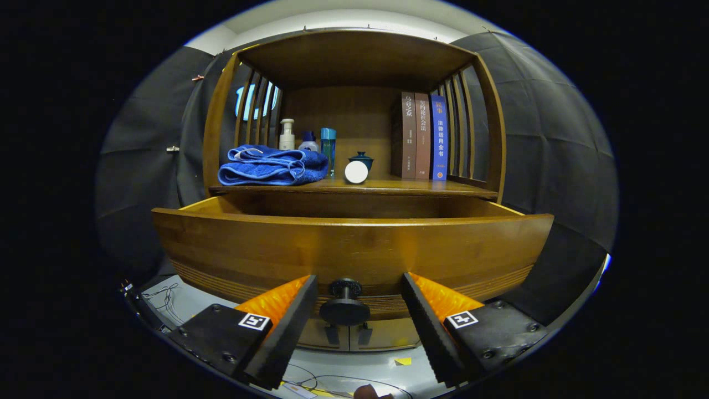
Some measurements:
est. distance the curved brown wooden drawer @ [354, 250] to the folded blue towel @ [272, 165] (cm) = 22
distance camera to the brown wooden countertop @ [388, 186] (cm) = 28
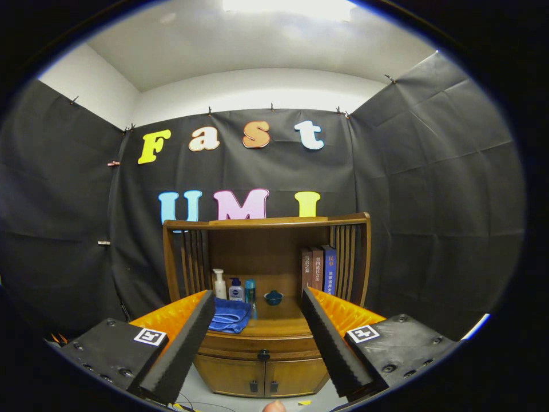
est. distance the countertop @ [281, 325] to the small dark blue bowl @ [274, 297] (cm) = 16
distance camera to the small dark blue bowl @ [274, 297] (cm) = 64
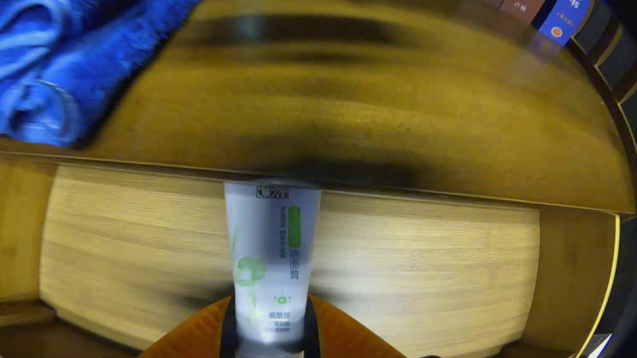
est. distance the wooden countertop @ [369, 103] to the white cosmetic tube @ [270, 257] (cm) = 8
distance camera to the white cosmetic tube @ [270, 257] (cm) = 11
